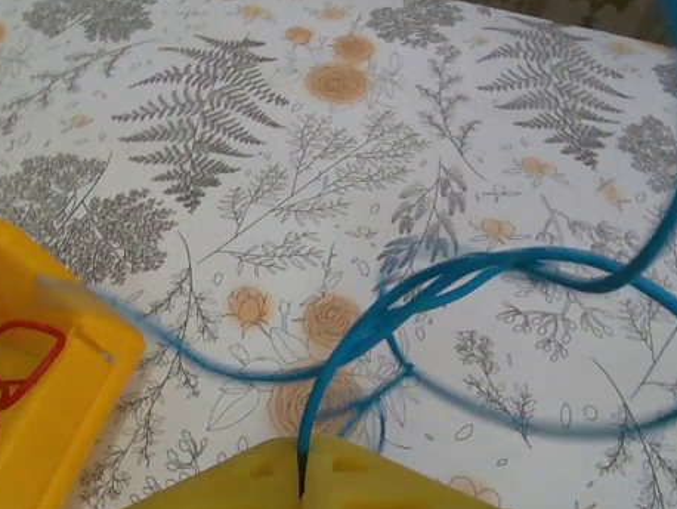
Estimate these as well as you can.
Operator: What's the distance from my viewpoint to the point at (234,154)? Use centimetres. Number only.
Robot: 32.1
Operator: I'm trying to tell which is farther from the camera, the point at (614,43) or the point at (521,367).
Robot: point at (614,43)
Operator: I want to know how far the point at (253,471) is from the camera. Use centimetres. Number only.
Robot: 8.0
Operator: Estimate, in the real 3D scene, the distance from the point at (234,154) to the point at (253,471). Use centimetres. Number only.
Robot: 26.0
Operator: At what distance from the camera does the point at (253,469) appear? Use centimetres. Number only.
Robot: 8.0
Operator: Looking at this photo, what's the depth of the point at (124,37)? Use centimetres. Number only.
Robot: 37.7
